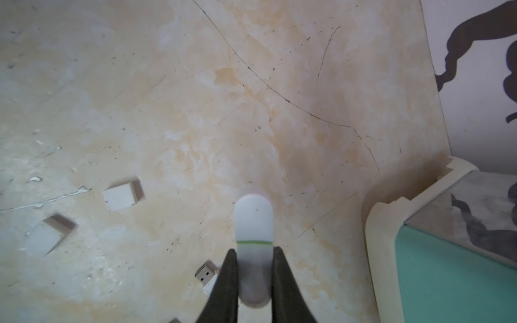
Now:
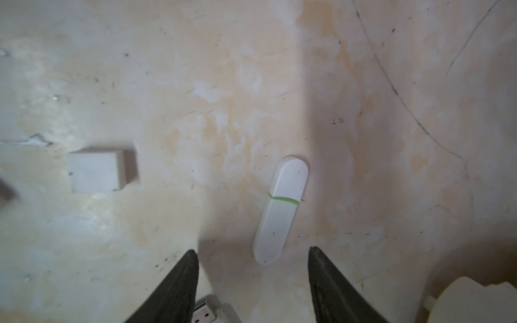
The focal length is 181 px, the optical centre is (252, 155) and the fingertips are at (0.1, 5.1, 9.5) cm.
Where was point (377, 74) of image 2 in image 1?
[272, 95]
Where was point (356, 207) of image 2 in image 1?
[289, 177]
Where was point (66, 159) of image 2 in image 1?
[103, 194]
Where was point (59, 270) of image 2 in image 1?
[107, 267]
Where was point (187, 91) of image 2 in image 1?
[161, 138]
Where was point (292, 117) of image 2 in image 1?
[227, 134]
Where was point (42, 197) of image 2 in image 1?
[91, 221]
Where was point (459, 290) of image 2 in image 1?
[375, 212]
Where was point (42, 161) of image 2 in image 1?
[88, 200]
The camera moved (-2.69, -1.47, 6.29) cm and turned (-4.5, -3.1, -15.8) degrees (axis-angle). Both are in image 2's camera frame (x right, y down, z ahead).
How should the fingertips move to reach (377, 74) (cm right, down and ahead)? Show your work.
Same point in image 1: (272, 95)
Lens distortion: small
With the camera's turn undone = (272, 95) rotated by (4.5, 3.1, 15.8) degrees = (301, 88)
Parallax in x = 301 - 377 = -76 px
Pixels from centre = 301 - 252 = 49 px
Depth = (focal length × move right - pixels from centre × move ahead) / parallax = (181 × (-2.69) - 49 × 6.29) / (-76) = (-486.89 - 308.21) / (-76) = -795.1 / (-76) = 10.5 cm
Right of the camera ≈ 7.3 cm
Down from the camera ≈ -4.4 cm
From the fingertips = (right, down, depth) - fingertips = (7.3, -4.4, 10.5) - (0.1, 5.1, 9.5) = (7.2, -9.5, 1.0) cm
Between the fingers? no
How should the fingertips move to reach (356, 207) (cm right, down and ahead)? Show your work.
Same point in image 1: (289, 177)
Lens distortion: small
With the camera's turn undone = (289, 177) rotated by (4.5, 3.1, 15.8) degrees = (293, 174)
Parallax in x = 293 - 356 = -63 px
Pixels from centre = 293 - 252 = 41 px
Depth = (focal length × move right - pixels from centre × move ahead) / parallax = (181 × (-2.69) - 41 × 6.29) / (-63) = (-486.89 - 257.89) / (-63) = -744.78 / (-63) = 11.8 cm
Right of the camera ≈ 6.8 cm
Down from the camera ≈ 3.2 cm
From the fingertips = (right, down, depth) - fingertips = (6.8, 3.2, 11.8) - (0.1, 5.1, 9.5) = (6.7, -1.9, 2.3) cm
Between the fingers? no
